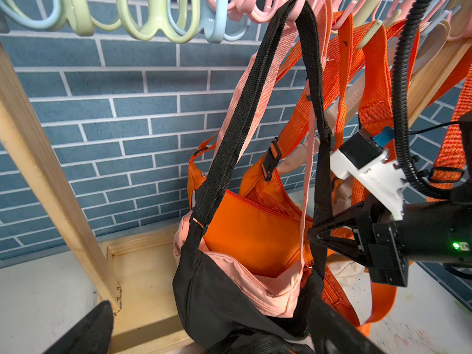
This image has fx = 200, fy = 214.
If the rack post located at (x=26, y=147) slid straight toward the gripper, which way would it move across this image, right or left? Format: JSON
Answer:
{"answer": "right"}
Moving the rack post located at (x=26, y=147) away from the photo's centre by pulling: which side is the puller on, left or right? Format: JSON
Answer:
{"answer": "left"}
